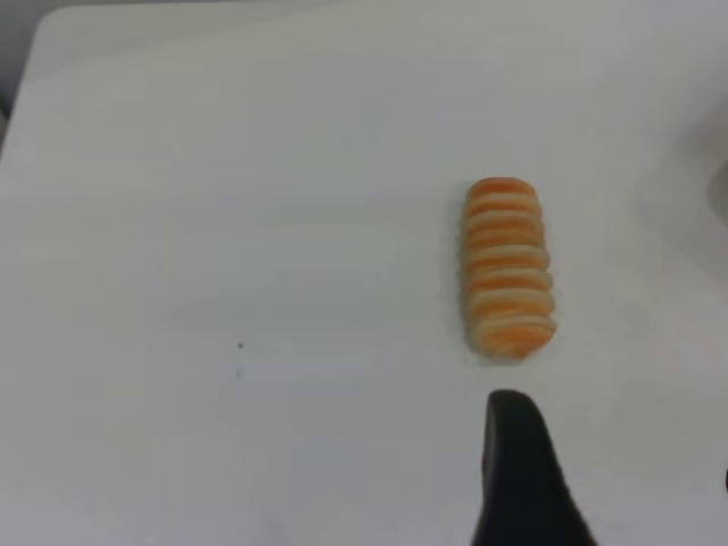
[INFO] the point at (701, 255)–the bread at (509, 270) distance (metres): 0.170
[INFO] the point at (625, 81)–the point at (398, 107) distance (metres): 0.207
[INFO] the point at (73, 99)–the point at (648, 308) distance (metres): 0.513
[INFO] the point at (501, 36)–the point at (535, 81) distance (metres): 0.060
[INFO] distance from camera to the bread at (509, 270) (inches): 19.7
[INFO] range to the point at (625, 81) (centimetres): 63.5
